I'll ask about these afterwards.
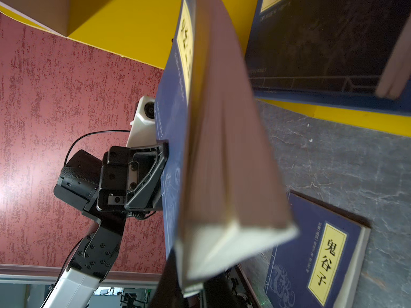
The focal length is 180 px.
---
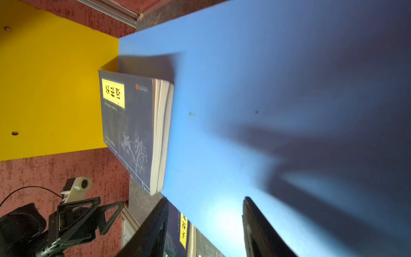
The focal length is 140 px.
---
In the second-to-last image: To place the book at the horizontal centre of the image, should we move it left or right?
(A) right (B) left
(B)
